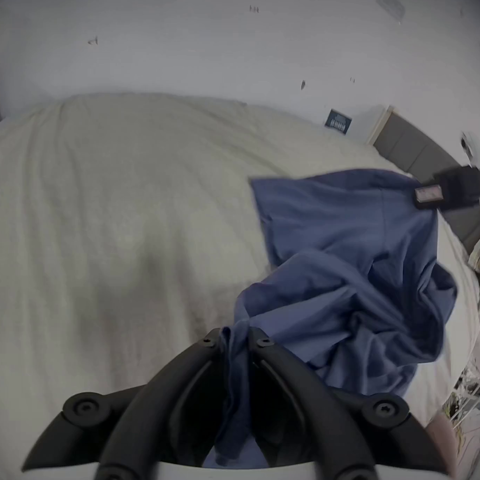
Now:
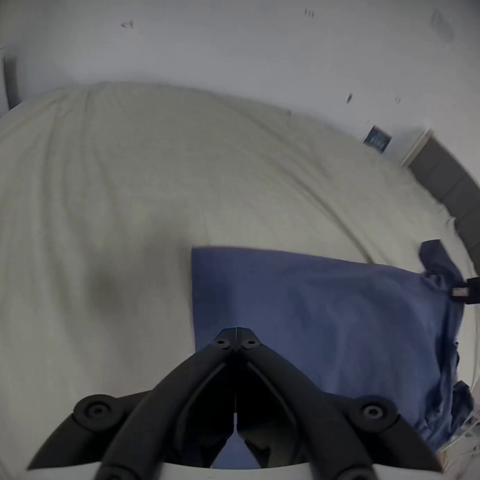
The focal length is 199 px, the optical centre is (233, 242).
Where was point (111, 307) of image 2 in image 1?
[64, 234]
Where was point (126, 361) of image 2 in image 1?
[67, 270]
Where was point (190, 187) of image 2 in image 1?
[136, 157]
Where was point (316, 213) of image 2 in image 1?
[248, 168]
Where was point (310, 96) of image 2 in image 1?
[264, 88]
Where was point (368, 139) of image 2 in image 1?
[328, 123]
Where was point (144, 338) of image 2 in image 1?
[83, 252]
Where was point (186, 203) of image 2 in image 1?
[131, 167]
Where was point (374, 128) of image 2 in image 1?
[333, 111]
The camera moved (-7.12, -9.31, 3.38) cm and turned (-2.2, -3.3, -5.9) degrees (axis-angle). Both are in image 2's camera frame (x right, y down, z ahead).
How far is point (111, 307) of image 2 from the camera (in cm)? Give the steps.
Same point in image 1: (64, 234)
Lens distortion: too large to triangulate
Depth ~ 15.0 cm
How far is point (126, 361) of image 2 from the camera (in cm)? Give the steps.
Same point in image 1: (67, 270)
Lens distortion: too large to triangulate
Depth ~ 13.1 cm
